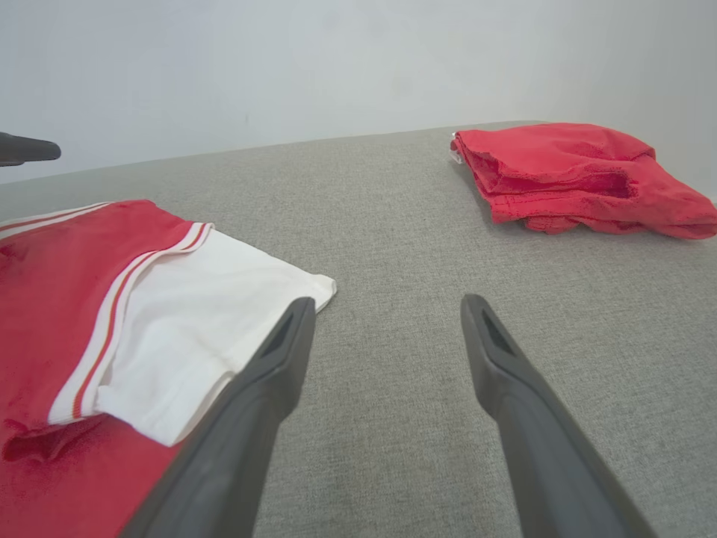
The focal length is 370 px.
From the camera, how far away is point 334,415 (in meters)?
0.174

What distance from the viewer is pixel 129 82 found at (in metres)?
0.598

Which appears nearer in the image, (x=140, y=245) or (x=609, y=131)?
(x=140, y=245)

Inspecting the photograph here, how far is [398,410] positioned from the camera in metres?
0.171

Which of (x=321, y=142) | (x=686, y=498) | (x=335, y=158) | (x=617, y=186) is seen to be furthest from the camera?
(x=321, y=142)

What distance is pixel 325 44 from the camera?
1.895ft

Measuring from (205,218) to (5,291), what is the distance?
0.431 ft

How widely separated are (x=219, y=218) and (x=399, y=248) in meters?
0.151

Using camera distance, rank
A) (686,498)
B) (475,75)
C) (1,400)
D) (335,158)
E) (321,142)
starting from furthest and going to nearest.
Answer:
(475,75)
(321,142)
(335,158)
(1,400)
(686,498)

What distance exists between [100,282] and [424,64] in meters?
0.561

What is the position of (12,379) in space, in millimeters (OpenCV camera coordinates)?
(-157, 50, 173)

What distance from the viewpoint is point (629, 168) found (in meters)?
0.222

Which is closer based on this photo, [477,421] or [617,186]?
[477,421]

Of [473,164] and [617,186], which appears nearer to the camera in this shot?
[617,186]

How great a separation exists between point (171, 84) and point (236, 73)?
0.327 ft

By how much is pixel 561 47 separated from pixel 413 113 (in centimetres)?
26.3

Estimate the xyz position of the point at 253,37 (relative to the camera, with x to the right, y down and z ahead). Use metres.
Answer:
(-0.151, -0.337, 0.571)

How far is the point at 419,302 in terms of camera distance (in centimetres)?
21.7

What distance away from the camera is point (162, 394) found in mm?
167

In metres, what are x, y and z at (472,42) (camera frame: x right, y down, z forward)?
(0.179, -0.357, 0.579)

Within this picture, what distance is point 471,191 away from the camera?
1.008 feet

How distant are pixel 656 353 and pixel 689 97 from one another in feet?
2.435

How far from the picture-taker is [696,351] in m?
0.173
